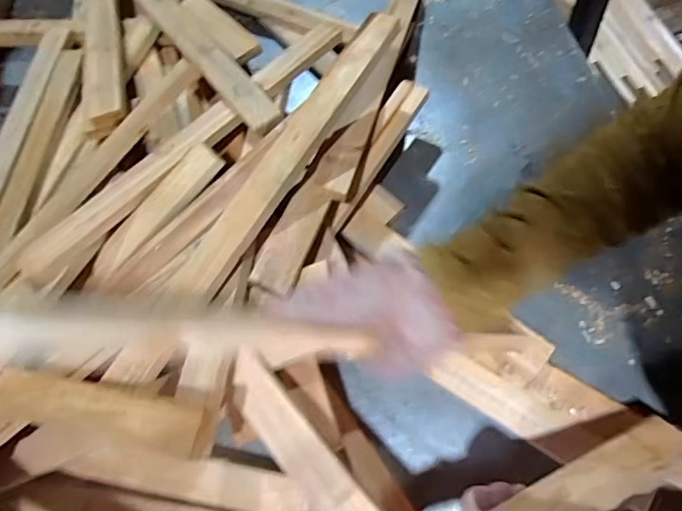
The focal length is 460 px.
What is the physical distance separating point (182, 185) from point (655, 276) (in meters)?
0.54

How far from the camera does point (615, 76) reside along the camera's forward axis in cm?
83.3

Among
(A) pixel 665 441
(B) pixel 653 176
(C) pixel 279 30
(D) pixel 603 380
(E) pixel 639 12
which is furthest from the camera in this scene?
(E) pixel 639 12

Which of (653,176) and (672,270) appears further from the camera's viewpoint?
(672,270)

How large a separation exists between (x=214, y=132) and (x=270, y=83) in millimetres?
99

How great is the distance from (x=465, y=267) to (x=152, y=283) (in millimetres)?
320

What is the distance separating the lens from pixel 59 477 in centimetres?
49.8

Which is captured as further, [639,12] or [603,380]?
[639,12]

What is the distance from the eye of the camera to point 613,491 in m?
0.34

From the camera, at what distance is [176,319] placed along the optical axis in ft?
1.38

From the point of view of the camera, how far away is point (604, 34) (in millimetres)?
843

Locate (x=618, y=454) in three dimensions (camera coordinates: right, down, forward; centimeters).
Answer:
(22.5, 16.1, 36.7)

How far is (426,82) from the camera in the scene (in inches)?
26.04

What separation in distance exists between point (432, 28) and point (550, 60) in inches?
7.32

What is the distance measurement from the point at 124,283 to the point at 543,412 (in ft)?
1.48

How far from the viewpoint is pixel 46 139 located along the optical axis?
0.64 meters

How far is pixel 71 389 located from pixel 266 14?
0.60 meters

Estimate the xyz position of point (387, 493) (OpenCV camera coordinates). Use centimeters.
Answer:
(4.8, 23.9, 47.1)

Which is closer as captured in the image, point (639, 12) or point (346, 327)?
point (346, 327)

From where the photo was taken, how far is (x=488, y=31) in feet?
2.22

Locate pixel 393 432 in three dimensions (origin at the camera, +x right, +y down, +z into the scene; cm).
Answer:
(5.7, 18.9, 50.0)

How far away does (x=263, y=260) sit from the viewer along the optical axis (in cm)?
45.2

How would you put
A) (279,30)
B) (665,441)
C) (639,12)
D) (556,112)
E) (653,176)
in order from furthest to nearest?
(639,12) > (279,30) > (556,112) > (665,441) > (653,176)
